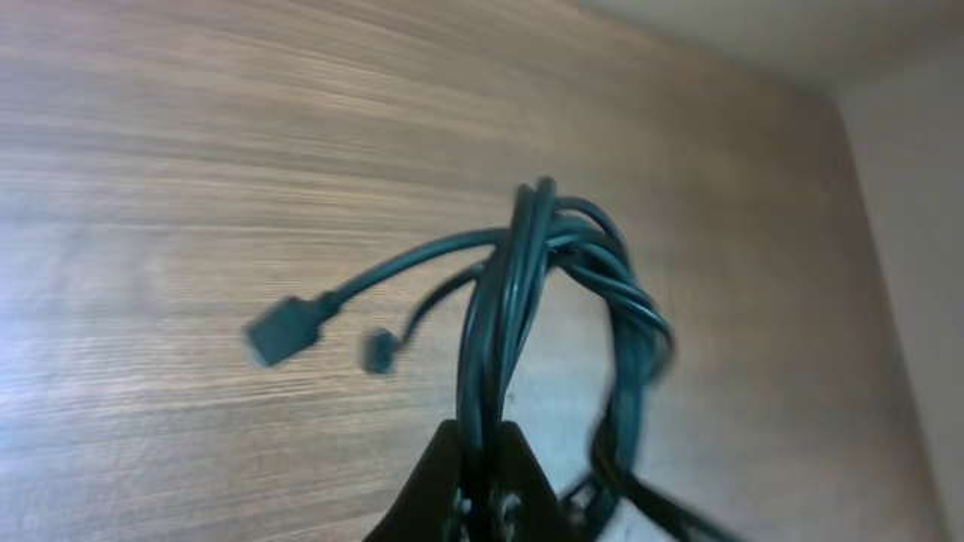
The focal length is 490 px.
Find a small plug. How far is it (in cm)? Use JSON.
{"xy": [380, 348], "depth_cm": 33.8}
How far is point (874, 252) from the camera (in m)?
0.728
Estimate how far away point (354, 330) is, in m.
0.334
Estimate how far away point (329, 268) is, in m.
0.335
